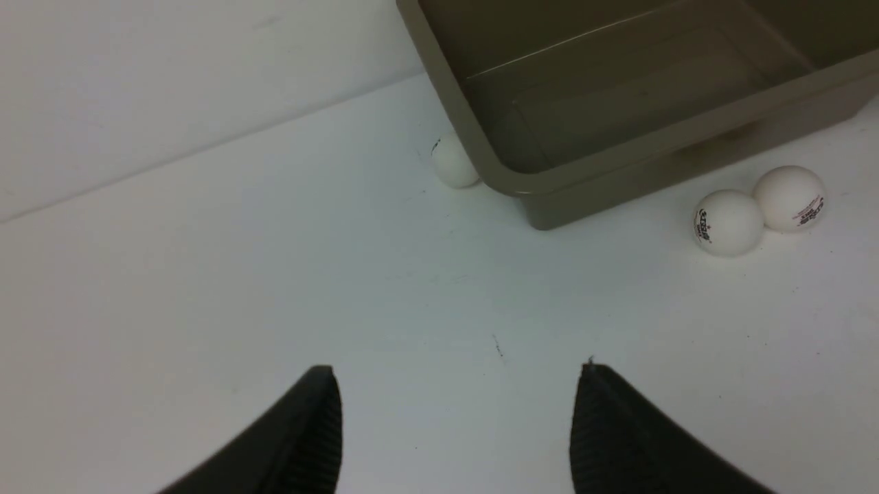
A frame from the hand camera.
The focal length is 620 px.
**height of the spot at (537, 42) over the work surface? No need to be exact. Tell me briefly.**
It's 15 mm up.

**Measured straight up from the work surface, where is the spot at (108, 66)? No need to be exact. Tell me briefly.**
Its height is 99 mm.

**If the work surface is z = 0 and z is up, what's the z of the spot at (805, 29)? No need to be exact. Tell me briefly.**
Its height is 22 mm.

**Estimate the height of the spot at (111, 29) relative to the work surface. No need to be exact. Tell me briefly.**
It's 124 mm up.

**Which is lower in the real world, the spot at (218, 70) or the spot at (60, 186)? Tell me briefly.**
The spot at (60, 186) is lower.

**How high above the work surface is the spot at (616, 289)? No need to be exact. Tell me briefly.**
Its height is 0 mm.

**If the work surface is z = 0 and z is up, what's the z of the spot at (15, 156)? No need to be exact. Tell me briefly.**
It's 57 mm up.

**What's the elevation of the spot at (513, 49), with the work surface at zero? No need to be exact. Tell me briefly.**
Its height is 17 mm.

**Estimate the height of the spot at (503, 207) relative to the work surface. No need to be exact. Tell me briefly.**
It's 0 mm up.

